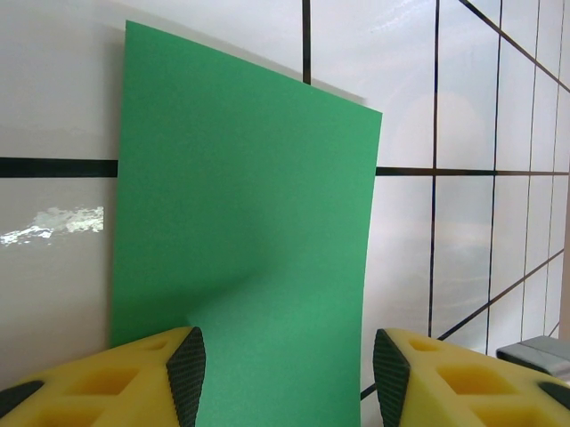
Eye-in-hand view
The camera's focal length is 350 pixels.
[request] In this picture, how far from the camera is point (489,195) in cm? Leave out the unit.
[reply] 25.3
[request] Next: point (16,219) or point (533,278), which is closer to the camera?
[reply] point (16,219)
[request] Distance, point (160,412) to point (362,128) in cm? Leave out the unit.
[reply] 11.8
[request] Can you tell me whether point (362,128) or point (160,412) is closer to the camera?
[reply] point (160,412)
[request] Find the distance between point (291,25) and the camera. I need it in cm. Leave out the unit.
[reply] 11.6
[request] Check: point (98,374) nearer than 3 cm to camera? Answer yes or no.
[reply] no
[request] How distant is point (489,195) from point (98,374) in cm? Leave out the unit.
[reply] 26.6
